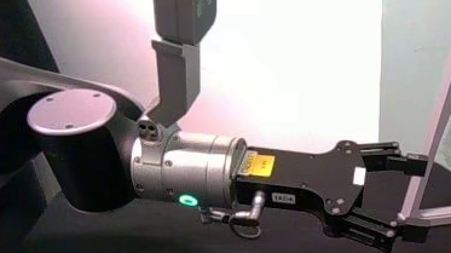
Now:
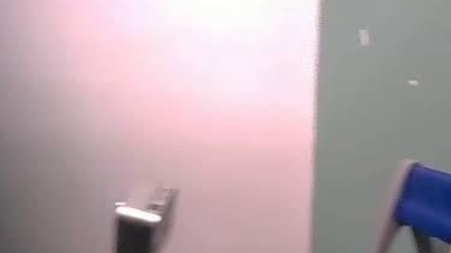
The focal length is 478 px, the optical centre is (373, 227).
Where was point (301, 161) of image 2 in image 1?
[368, 38]
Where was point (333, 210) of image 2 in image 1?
[401, 86]
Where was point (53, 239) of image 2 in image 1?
hidden
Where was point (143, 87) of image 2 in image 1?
out of view
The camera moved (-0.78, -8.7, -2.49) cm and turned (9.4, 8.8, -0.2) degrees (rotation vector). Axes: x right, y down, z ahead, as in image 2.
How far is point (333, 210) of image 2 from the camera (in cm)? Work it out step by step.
Same point in image 1: (401, 86)
Lens distortion: small
Without the rotation = (401, 86) rotated by (-9.4, -8.8, 0.2) degrees = (328, 168)
Disparity in y = 168 - 210 = -42 px
Pixels from centre = 168 - 227 = -59 px
Depth = (focal length · move down - pixels from centre · move ahead) / disparity = (478 · (-8.7) - (-59) · (-2.49)) / (-42) = (-4158.6 - 146.91) / (-42) = -4305.51 / (-42) = 102.5 cm
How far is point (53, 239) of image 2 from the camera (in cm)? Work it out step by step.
Same point in image 1: hidden, so can't triangulate
Depth by eye ≈ 95.5 cm
